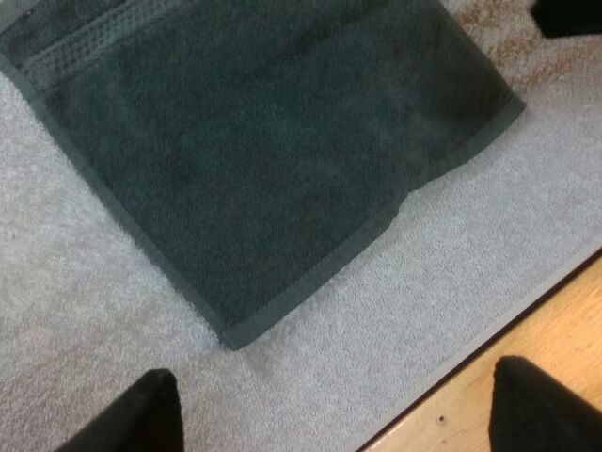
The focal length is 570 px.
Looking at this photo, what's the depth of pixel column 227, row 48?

39.7 centimeters

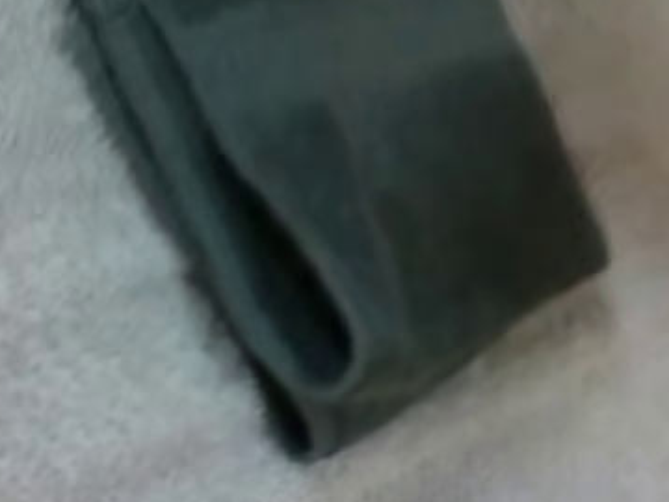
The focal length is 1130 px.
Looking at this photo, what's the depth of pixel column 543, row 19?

39.5 centimeters

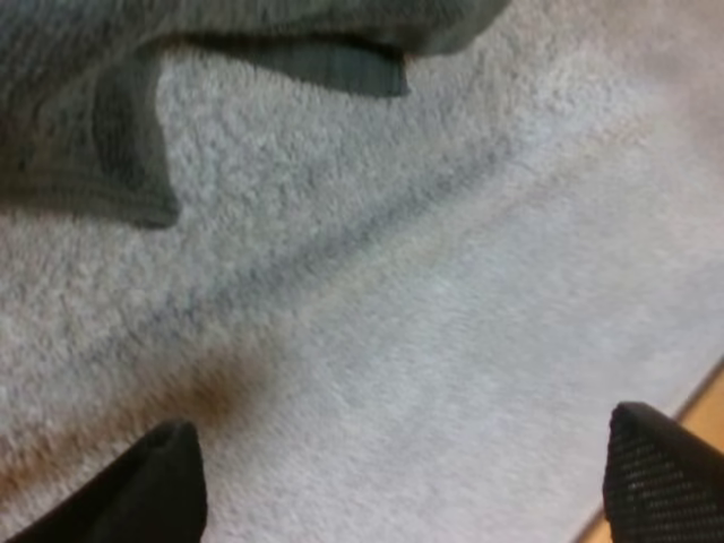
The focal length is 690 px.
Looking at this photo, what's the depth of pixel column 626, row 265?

30.7 centimeters

